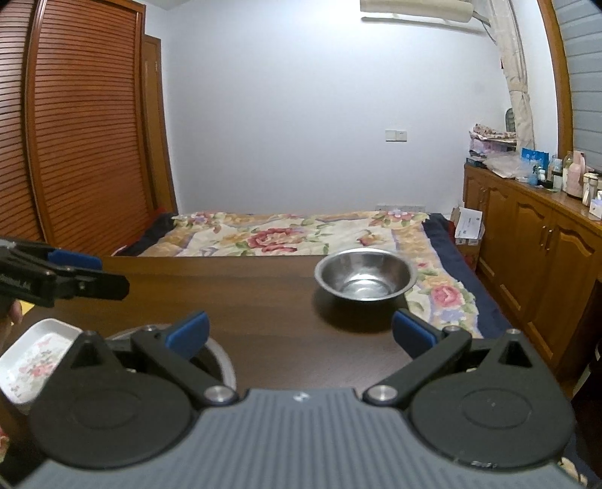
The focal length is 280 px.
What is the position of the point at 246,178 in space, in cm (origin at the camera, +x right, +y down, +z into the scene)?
(-47.9, -57.9, 227.1)

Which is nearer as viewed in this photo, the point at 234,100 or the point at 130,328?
the point at 130,328

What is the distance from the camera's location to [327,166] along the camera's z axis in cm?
213.4

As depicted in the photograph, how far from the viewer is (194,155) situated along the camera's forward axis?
2.258 m

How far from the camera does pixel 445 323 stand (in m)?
0.666

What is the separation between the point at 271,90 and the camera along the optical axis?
195.3 cm

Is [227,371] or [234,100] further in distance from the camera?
[234,100]

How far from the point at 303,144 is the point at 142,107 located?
4.133 feet

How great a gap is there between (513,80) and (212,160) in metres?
2.509

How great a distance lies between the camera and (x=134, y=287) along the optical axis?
0.424 m

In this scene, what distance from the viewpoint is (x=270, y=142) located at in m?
2.124

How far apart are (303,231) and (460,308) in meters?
0.833

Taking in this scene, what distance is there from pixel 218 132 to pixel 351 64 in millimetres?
1228

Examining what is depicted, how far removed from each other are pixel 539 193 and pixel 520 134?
70.7cm

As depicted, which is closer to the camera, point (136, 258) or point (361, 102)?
point (136, 258)

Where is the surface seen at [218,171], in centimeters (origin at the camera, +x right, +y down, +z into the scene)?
(-73.5, -65.4, 228.2)

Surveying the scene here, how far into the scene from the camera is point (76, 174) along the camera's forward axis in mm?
847

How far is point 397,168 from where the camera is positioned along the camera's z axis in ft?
6.703

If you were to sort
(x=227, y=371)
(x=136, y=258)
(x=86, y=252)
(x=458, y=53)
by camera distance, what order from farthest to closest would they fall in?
(x=458, y=53)
(x=86, y=252)
(x=136, y=258)
(x=227, y=371)

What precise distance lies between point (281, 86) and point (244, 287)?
2.016 meters

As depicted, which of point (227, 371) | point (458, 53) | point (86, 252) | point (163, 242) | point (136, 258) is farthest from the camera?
point (458, 53)

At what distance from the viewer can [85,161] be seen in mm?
885

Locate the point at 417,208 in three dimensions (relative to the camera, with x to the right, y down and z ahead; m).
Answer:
(0.936, -0.312, 2.131)
